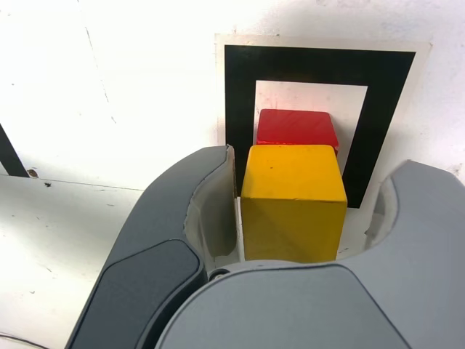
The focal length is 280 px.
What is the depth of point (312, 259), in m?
0.12
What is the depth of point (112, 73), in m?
0.17
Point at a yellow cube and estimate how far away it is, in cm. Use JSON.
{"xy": [294, 197], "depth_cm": 11.0}
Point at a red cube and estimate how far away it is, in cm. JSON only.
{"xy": [297, 130], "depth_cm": 14.9}
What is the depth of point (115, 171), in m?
0.22
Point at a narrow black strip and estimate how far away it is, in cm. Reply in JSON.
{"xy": [11, 155], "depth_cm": 22.7}
